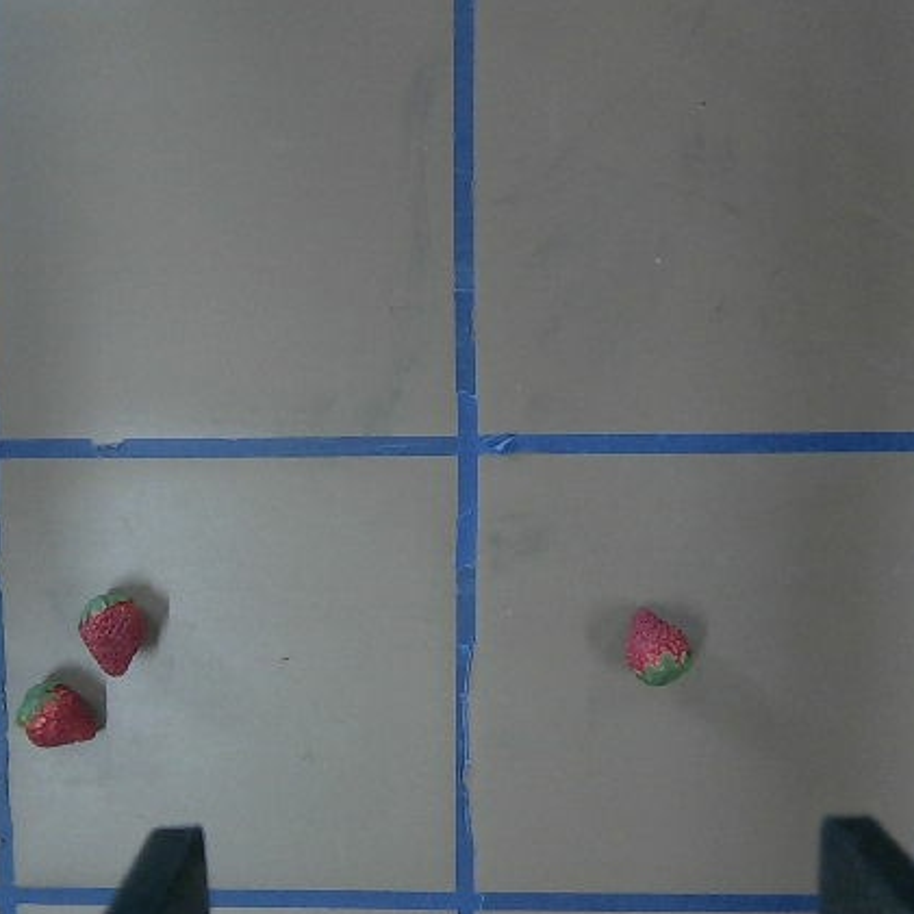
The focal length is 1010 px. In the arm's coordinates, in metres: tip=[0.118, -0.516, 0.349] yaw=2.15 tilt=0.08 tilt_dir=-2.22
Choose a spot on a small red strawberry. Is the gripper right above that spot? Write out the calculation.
Small red strawberry: pixel (111, 626)
Spot straight below the gripper: (482, 577)
Gap right in the image ≈ -0.180 m
Gap up in the image ≈ -0.017 m
Image right, in the arm's axes = (cos(yaw), sin(yaw)) = (cos(2.15), sin(2.15)) = (-0.547, 0.837)
Image up, in the arm's axes = (-sin(yaw), cos(yaw)) = (-0.837, -0.547)
Move = gap right × image right + gap up × image up = -0.180 × (-0.547, 0.837) + (-0.017) × (-0.837, -0.547) = (0.113, -0.141) m
Goal = tip + move = (0.118, -0.516) + (0.113, -0.141) = (0.231, -0.657) m
Distance to move = √(0.113² + (-0.141)²) = 0.181 m
Lined up (within 0.02 m)? 0.181 ≥ 0.02, so no
